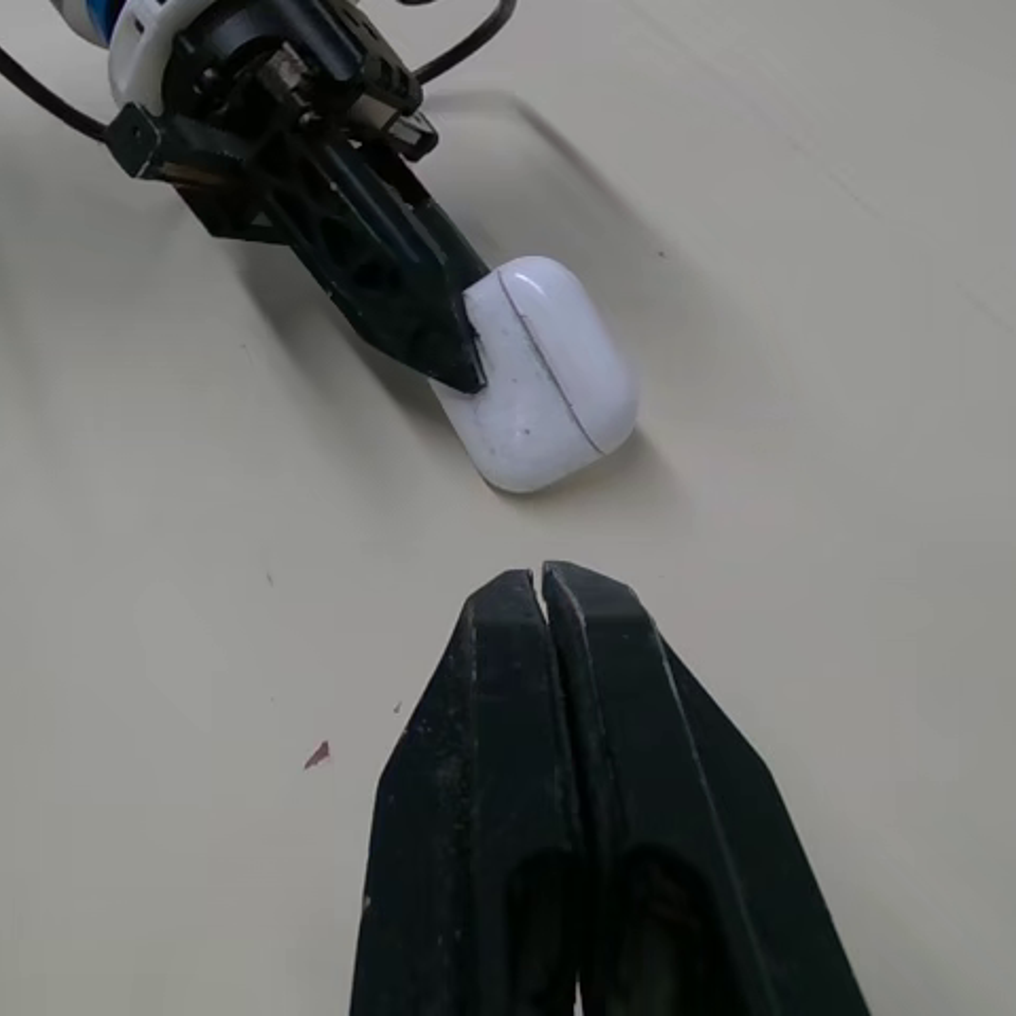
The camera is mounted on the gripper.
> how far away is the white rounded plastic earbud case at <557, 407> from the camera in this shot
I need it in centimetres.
20.2 cm
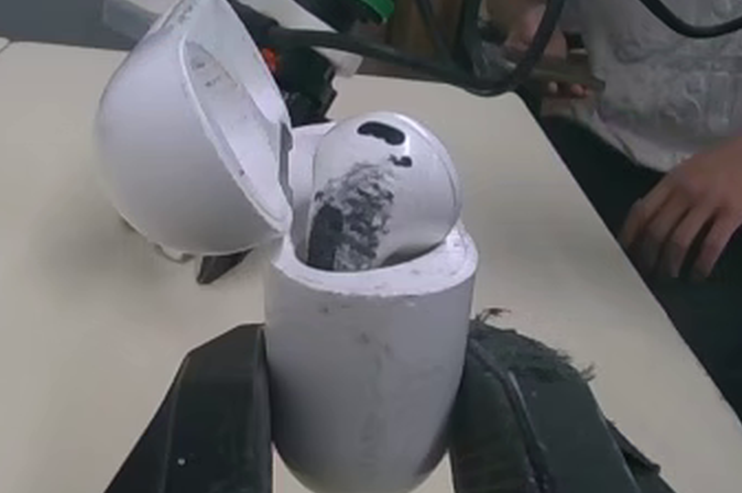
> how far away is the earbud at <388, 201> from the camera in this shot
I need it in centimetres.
7.7 cm
